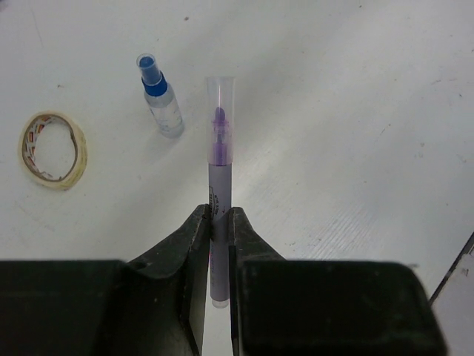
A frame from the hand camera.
The pen located at x=223, y=116 sits 13.1 centimeters from the camera.
The blue-capped bottle located at x=160, y=98 sits 29.6 centimeters from the camera.
The blue-capped bottle located at x=160, y=98 is approximately 2.9 centimeters in width.
